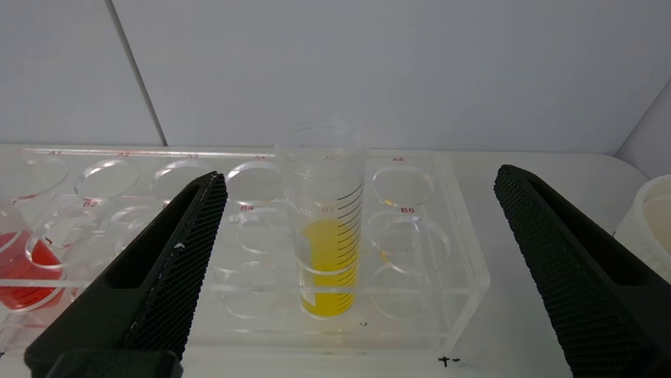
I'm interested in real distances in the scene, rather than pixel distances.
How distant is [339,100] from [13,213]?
20.8 centimetres

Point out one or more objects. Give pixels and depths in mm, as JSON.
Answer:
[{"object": "yellow tube", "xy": [325, 227], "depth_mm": 126}]

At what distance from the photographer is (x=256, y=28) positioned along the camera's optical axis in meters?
0.244

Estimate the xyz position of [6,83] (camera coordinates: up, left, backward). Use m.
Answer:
(0.081, 0.253, -0.272)

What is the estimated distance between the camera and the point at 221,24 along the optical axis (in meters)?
0.241

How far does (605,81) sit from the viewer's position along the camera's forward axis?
0.890 feet

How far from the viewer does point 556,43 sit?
0.826ft

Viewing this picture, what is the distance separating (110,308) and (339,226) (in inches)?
2.91

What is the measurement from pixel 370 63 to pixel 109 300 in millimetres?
231

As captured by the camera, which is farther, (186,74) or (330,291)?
(186,74)

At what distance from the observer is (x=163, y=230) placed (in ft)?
0.309

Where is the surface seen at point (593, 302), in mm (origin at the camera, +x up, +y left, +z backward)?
(-25, -56, -76)

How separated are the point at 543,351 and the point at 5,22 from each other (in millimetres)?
393

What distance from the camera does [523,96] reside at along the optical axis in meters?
0.280

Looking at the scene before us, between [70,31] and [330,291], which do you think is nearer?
[330,291]

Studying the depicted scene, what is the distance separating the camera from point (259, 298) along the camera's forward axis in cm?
20.4

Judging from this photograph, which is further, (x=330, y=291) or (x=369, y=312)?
(x=369, y=312)

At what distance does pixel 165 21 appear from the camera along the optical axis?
240 mm
